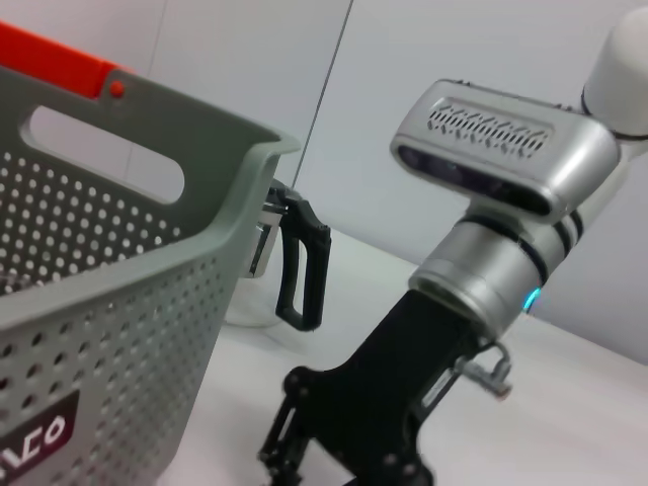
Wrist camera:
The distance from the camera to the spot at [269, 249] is 54 cm.
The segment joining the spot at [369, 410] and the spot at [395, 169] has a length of 63 cm.
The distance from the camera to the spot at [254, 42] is 75 cm.
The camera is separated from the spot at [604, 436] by 57 cm.
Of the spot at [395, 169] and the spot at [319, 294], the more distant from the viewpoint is the spot at [395, 169].
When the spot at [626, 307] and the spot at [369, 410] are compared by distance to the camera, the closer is the spot at [369, 410].
